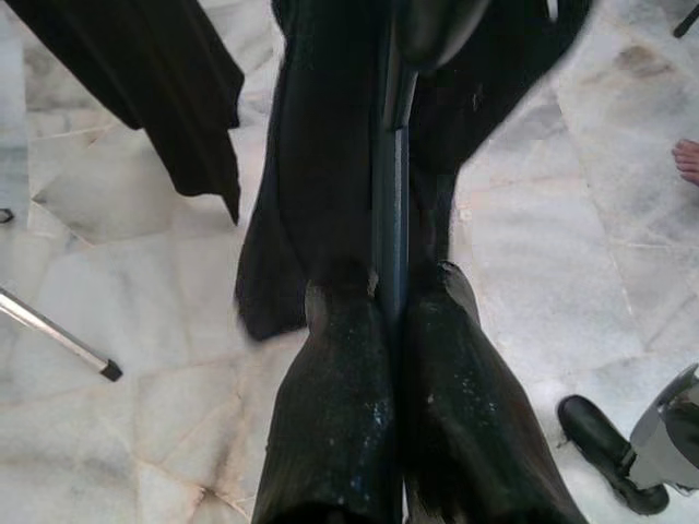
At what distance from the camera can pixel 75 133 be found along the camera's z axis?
987 millimetres

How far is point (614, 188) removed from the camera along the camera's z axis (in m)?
0.868

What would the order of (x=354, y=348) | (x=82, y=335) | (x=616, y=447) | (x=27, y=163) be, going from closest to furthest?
(x=354, y=348)
(x=616, y=447)
(x=82, y=335)
(x=27, y=163)

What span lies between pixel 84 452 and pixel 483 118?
2.868ft

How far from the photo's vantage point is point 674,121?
918 millimetres

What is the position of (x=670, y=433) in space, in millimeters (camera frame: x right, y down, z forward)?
(315, 166, 433)

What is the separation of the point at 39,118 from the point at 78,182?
0.225 metres

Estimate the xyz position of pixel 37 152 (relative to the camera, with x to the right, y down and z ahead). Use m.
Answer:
(-0.694, -0.251, 0.974)

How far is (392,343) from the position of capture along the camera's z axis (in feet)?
0.249

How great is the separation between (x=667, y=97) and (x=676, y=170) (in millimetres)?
187

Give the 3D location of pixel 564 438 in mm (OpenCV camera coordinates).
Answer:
(342, 276, 700)

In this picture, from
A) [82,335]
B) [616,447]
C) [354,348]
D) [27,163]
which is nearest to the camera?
[354,348]

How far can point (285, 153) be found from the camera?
0.121 m

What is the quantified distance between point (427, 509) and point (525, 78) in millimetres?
91

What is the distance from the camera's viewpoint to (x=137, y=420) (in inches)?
29.87

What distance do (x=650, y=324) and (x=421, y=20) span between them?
869 mm

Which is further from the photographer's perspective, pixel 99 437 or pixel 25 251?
pixel 25 251

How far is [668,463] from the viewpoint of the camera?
460 millimetres

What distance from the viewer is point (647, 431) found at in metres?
0.474

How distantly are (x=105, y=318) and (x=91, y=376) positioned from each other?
0.107 meters

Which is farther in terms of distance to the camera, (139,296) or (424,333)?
(139,296)

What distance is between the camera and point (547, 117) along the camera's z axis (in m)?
0.943

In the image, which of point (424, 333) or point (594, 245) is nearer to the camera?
point (424, 333)
